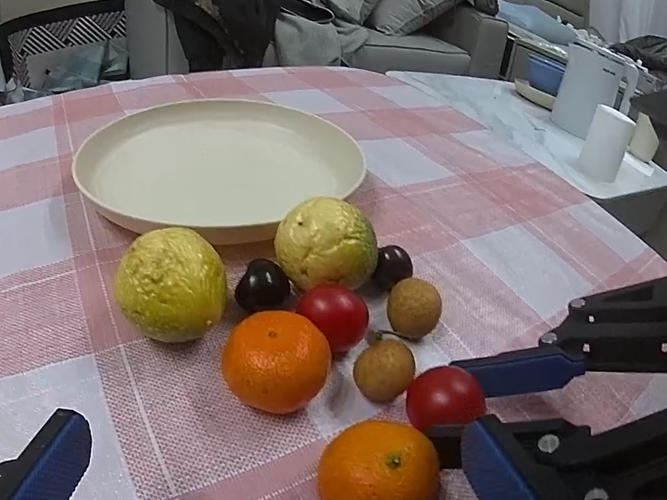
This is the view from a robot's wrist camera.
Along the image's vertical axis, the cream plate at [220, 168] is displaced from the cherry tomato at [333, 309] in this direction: up.
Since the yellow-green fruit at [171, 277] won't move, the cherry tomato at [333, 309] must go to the left in the image to meet it.
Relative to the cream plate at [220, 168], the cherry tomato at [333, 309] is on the right in the image.
